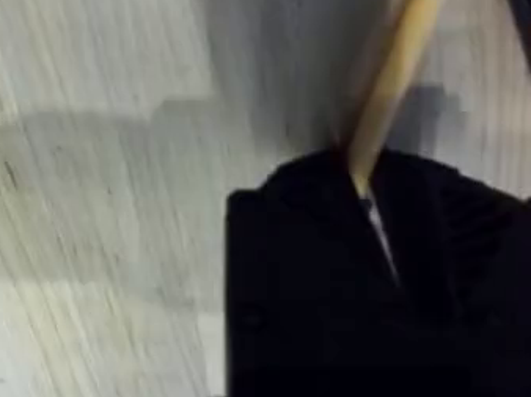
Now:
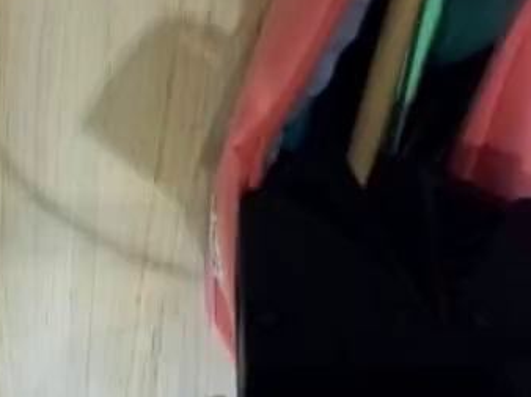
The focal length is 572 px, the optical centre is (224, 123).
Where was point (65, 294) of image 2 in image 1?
out of view
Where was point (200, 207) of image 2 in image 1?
out of view
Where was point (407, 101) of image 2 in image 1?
moved
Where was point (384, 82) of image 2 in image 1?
moved
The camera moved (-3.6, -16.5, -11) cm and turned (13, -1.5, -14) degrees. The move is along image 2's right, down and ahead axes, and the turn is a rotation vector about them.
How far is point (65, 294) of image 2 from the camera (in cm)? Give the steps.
Match in image 1: out of view, so can't triangulate
Depth ~ 28.1 cm
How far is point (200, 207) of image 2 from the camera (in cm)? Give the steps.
Match in image 1: out of view, so can't triangulate
Depth ~ 26.7 cm
